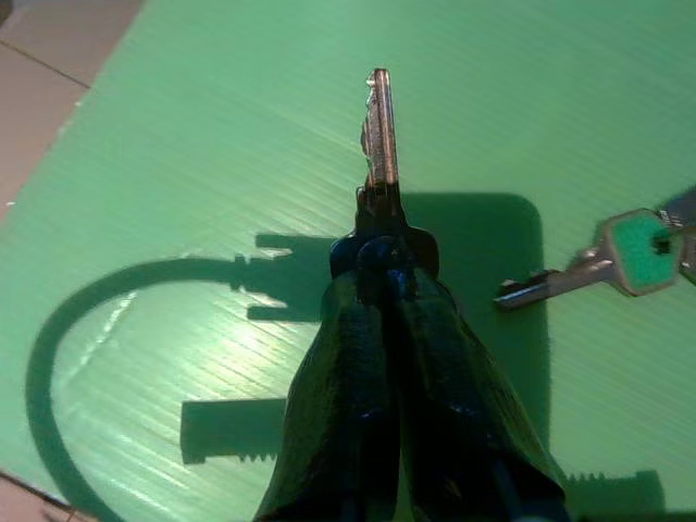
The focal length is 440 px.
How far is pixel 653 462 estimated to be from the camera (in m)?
0.104

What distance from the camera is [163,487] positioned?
9.7 centimetres

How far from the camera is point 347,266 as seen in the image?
11.1 centimetres

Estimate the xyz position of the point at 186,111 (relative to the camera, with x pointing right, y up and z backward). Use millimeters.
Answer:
(-40, 37, -108)

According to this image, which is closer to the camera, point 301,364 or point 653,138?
point 301,364

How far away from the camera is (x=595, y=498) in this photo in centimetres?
10.2

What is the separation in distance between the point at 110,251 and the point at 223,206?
2.8cm

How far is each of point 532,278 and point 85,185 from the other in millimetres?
110

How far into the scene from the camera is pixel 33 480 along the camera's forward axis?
0.308 ft

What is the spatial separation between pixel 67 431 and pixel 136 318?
28mm

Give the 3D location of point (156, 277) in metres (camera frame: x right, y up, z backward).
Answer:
(-0.045, -0.004, -0.102)

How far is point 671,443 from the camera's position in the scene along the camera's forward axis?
0.341ft

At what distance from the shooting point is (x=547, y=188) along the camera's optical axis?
110 mm

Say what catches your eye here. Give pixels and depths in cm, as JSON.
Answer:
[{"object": "single key", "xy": [380, 128], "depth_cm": 11.0}, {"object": "green-headed key", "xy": [637, 251], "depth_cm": 10.6}]

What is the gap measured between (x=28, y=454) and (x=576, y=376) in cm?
12.6

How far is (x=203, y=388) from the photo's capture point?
0.101 m

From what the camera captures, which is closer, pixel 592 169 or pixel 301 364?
pixel 301 364
